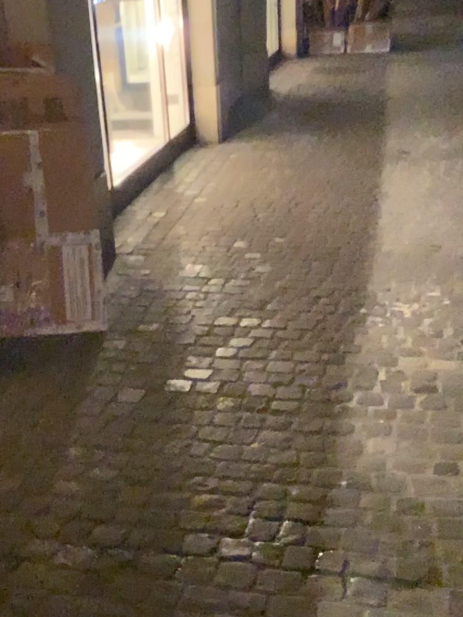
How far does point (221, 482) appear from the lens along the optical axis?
8.40 ft

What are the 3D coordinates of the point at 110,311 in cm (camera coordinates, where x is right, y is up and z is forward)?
(-52, -1, 389)

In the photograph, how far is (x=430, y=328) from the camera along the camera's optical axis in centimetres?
360

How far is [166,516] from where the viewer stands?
240 cm

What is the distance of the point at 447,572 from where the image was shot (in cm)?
215

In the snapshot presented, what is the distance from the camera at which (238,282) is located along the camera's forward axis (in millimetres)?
4191

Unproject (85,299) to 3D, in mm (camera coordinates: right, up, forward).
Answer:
(-596, 39, 3699)

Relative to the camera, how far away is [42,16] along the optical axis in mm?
3771

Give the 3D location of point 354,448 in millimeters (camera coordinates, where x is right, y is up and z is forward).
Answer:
(369, -421, 2719)

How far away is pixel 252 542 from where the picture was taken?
7.49 ft

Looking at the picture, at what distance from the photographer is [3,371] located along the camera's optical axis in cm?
333

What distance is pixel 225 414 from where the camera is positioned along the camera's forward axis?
2.96m

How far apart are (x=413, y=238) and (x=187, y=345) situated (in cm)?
173
